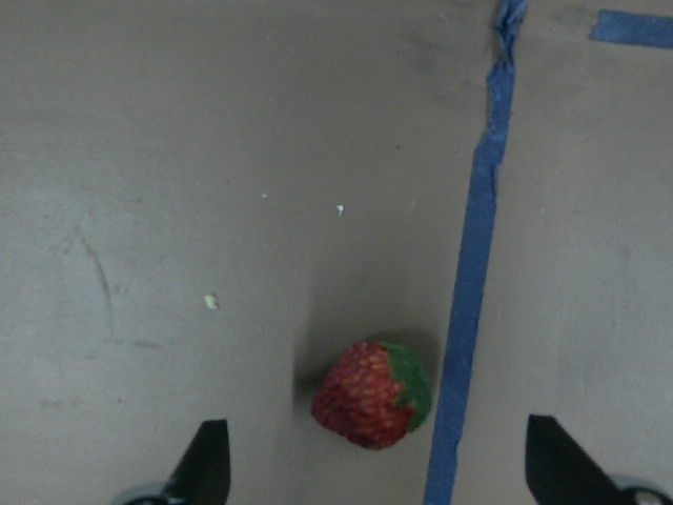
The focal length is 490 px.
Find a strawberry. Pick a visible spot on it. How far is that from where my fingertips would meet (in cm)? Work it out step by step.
Where the fingertips would meet: at (375, 430), depth ≈ 16.0 cm
Strawberry: at (374, 395), depth ≈ 15.0 cm
Forward = object depth − fingertip depth = 15.0 − 16.0 = -1.0 cm
Right of the fingertips ≈ -0.1 cm
Down from the fingertips ≈ -1.5 cm
Distance = √(forward² + right² + down²) = √((-1.0)² + (-0.1)² + (-1.5)²) = 1.8 cm
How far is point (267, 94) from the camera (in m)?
0.162
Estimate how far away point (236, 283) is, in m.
0.170
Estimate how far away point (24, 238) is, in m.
0.167
